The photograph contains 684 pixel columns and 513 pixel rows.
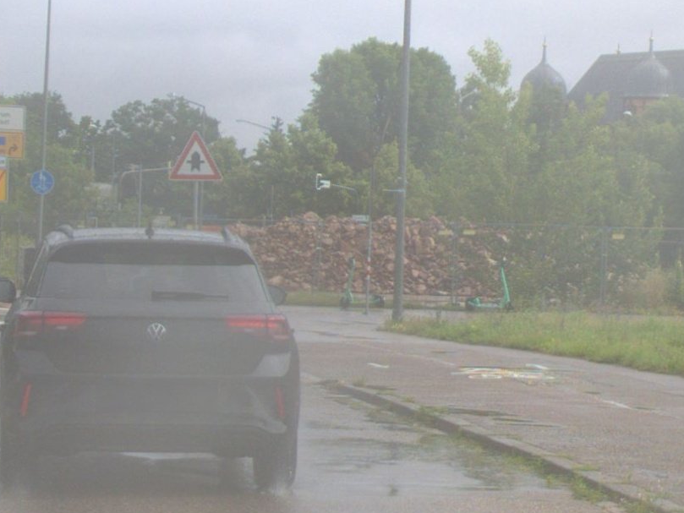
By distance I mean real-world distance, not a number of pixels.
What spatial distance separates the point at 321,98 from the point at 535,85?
2649cm

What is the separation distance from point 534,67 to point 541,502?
172 feet

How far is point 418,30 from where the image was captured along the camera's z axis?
43.4 m

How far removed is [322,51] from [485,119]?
25.7m

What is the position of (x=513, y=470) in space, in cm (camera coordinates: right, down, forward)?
(118, 147, 2003)

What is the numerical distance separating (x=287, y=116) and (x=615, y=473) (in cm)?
2484

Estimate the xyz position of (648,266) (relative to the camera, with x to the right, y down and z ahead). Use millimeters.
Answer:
(7222, 241, 68280)

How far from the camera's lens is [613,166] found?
223 ft

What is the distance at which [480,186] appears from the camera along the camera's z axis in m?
69.1

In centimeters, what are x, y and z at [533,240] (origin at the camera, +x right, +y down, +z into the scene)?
(456, -37, 6881)

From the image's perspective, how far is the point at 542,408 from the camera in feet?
84.8

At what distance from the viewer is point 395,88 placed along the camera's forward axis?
4351 cm

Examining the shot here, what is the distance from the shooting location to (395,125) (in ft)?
143

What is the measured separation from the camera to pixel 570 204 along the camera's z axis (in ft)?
226

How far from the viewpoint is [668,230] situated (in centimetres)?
6847

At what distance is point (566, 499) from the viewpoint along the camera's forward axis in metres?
17.4

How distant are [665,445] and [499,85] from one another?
48.2m

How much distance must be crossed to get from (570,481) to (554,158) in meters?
50.6
